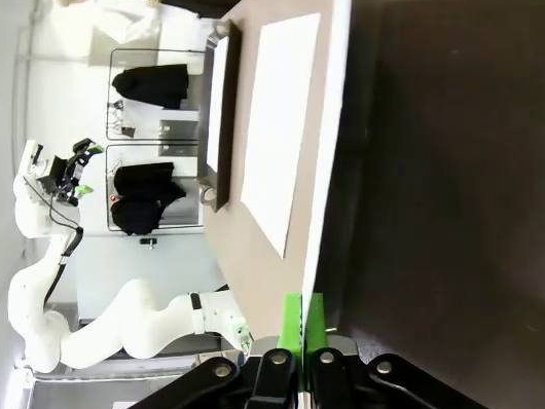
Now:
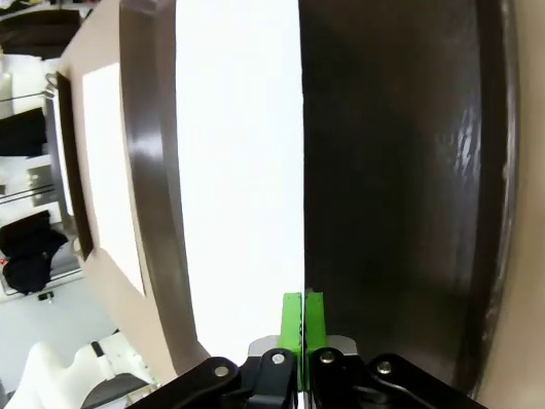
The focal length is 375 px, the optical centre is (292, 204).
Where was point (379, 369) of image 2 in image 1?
on the gripper
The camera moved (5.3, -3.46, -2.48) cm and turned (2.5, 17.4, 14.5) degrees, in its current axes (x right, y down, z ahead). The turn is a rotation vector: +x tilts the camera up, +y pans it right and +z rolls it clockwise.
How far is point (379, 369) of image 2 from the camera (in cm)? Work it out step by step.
Match in image 1: it moves with the camera, so can't triangulate
Depth by eye: about 9.1 cm
